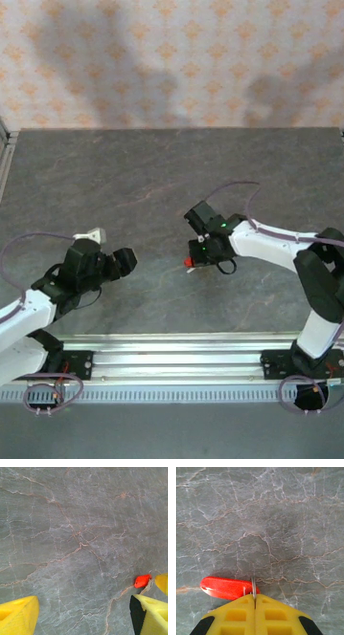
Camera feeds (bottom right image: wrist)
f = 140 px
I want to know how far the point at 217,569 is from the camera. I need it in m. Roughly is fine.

0.11 meters

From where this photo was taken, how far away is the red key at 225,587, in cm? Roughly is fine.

11 centimeters

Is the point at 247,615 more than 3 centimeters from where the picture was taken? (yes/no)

Yes

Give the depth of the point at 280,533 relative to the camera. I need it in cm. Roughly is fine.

10 centimeters

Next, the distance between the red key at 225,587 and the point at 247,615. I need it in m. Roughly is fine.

0.04 meters

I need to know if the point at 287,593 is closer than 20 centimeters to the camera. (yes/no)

Yes

